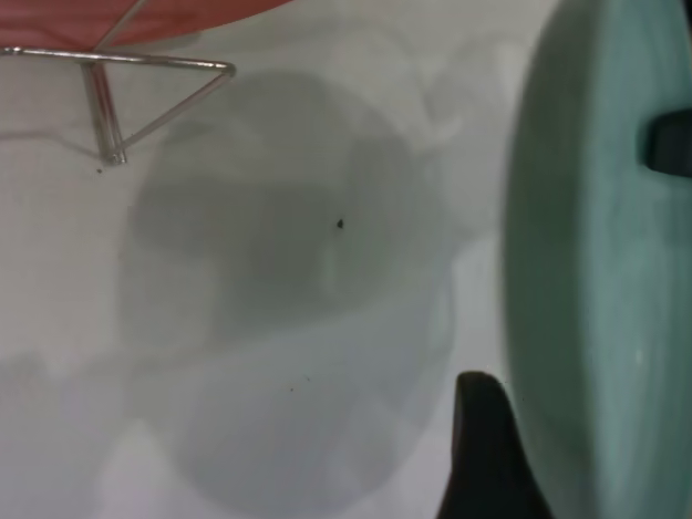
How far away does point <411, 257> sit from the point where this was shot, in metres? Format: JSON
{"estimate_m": 0.259}
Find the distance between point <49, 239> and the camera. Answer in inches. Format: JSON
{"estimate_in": 7.1}
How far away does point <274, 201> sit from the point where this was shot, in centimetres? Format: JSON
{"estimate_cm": 22.1}
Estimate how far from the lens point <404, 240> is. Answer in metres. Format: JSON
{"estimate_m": 0.256}
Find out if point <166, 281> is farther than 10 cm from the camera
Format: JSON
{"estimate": true}
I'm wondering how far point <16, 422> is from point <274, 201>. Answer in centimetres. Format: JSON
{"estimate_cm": 9.7}
